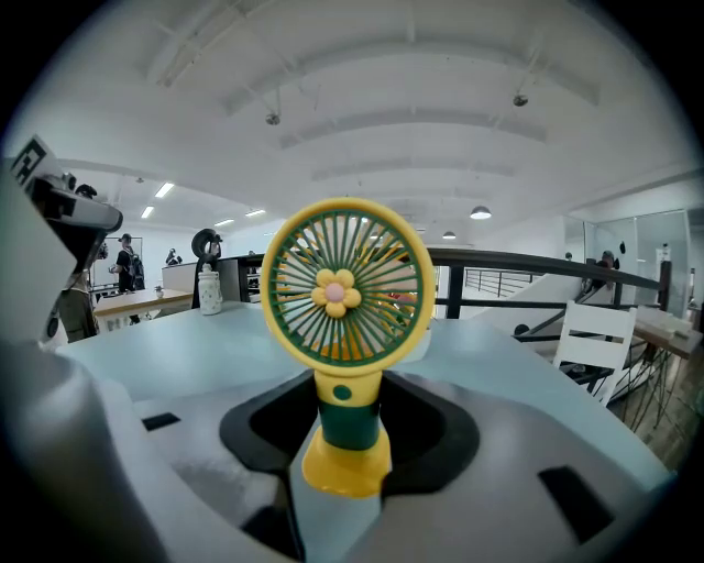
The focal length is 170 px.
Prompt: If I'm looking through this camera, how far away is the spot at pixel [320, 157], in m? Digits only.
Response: 3.218

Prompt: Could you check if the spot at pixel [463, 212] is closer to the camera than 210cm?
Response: No

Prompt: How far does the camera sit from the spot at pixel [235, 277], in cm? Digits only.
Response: 91.6

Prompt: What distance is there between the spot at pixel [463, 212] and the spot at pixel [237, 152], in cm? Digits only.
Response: 657.6

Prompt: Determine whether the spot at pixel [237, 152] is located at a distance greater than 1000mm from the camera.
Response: Yes

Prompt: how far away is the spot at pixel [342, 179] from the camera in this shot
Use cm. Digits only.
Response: 409.5

